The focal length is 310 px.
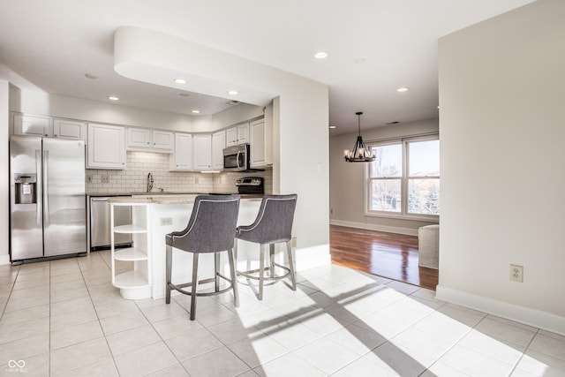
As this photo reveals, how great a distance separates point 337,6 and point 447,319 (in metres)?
2.64

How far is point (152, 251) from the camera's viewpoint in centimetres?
290

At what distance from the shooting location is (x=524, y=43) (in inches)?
94.5

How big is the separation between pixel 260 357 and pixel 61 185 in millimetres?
4058

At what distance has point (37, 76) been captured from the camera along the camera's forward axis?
13.1ft

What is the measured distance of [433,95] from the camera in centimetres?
482

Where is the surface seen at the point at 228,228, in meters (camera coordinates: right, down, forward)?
(-0.45, 0.33, 2.57)

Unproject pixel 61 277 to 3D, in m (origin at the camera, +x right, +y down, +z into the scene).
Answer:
(-2.53, 1.02, 3.52)

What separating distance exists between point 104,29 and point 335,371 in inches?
130

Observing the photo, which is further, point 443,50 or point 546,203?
point 443,50

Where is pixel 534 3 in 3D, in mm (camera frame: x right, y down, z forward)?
(1922, -1407, 2342)

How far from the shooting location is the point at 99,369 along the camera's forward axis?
5.78 feet

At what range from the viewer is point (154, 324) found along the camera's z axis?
234 centimetres

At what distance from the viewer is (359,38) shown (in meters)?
2.96

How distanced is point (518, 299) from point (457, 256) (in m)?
0.53

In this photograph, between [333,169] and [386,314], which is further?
[333,169]

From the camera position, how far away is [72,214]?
14.7ft

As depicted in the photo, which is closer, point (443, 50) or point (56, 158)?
point (443, 50)

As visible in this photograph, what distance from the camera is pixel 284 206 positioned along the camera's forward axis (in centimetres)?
293

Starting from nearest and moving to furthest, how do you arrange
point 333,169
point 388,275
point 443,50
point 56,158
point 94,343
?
point 94,343
point 443,50
point 388,275
point 56,158
point 333,169

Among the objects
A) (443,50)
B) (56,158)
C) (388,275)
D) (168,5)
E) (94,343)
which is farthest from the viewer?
(56,158)

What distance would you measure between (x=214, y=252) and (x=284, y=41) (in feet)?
6.89

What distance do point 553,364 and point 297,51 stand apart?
3194 mm
